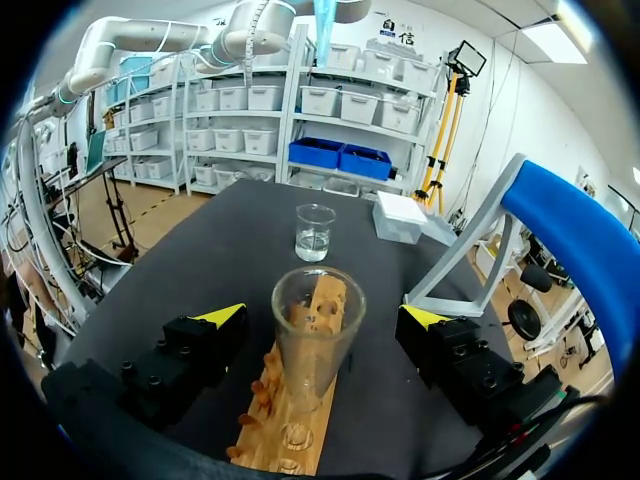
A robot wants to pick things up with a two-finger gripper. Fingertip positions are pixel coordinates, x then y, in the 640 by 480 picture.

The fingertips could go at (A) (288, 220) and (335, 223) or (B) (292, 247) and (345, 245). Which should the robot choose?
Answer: A

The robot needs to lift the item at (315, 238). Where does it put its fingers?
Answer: [[288, 225], [338, 232]]

